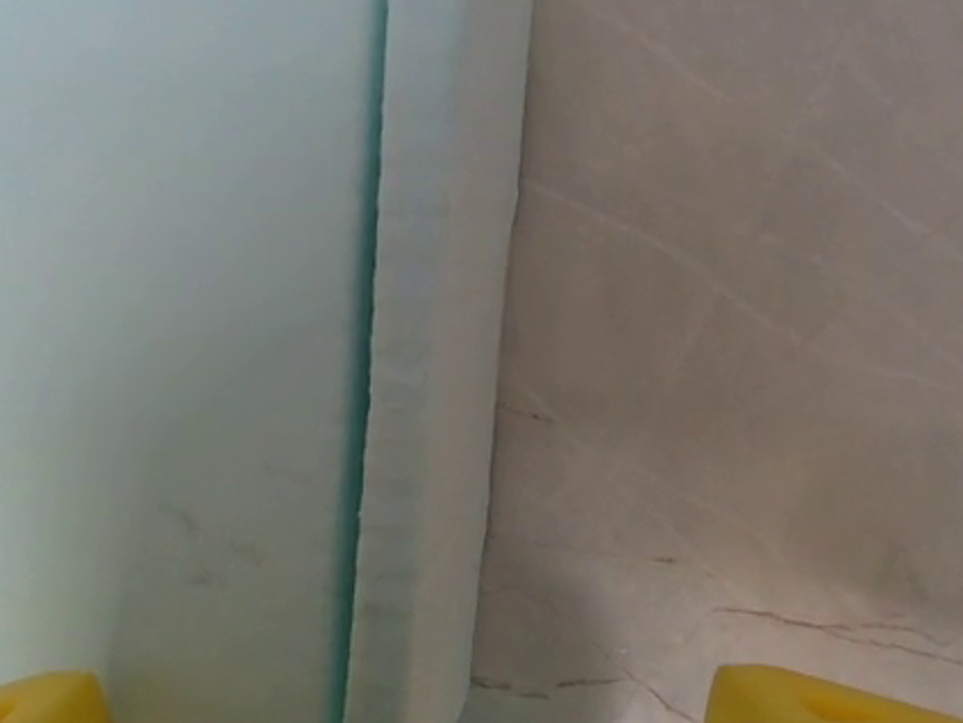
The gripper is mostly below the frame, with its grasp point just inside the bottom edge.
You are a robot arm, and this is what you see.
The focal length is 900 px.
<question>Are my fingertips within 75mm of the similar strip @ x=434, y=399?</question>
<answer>Yes.</answer>
